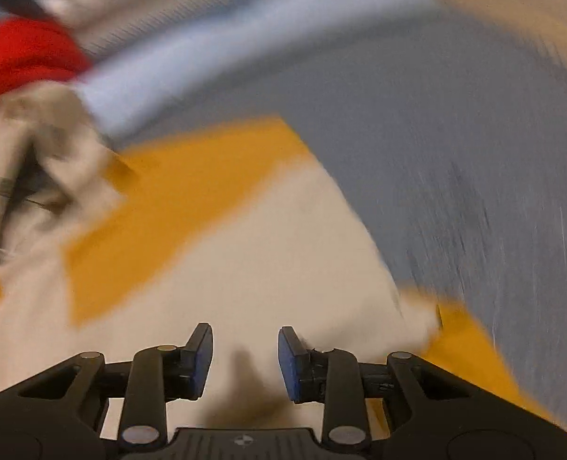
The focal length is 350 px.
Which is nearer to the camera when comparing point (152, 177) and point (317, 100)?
point (152, 177)

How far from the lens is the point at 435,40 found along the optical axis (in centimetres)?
50.9

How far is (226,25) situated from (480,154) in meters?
0.544

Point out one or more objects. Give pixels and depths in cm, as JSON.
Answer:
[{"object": "cream-and-orange hooded jacket", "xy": [249, 256], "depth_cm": 26.4}]

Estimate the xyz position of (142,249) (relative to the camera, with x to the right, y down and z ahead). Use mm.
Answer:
(-114, 15, 268)

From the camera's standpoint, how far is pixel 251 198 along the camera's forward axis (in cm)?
30.3

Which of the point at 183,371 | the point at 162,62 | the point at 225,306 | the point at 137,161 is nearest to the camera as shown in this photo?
the point at 183,371

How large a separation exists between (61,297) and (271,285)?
188 mm

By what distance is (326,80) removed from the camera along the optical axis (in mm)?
452

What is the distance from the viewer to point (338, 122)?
38.0 centimetres

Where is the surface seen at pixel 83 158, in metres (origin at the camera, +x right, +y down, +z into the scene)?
(-0.208, -0.079, 0.320)

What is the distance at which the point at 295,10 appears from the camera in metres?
0.593

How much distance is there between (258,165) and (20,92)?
44.8 cm

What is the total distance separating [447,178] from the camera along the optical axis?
297 mm

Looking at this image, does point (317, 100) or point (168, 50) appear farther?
point (168, 50)

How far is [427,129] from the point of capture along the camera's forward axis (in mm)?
347

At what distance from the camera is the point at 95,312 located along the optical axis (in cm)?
24.7

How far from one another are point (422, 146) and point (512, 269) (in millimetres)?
158
